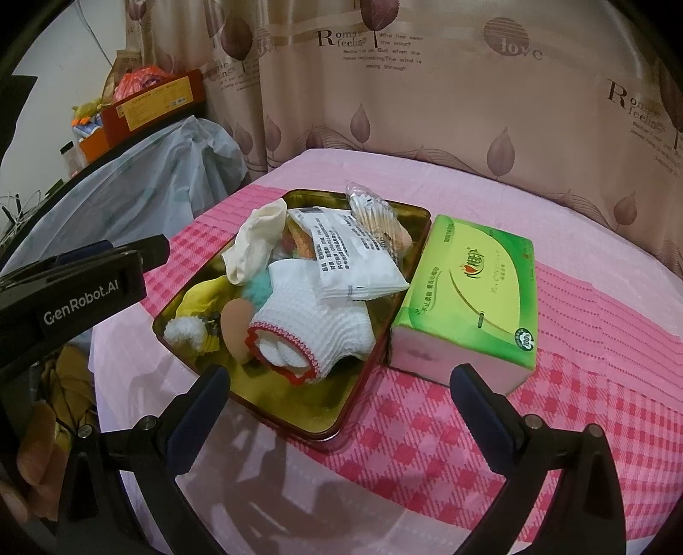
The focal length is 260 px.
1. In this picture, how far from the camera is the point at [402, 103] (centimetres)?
around 39.9 centimetres
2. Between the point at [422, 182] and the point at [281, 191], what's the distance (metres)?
around 0.237 metres
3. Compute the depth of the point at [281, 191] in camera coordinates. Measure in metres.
around 0.419 metres
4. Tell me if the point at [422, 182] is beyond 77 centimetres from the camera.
no
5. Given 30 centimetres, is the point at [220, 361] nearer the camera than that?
yes
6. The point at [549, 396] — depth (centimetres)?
around 15.2 centimetres
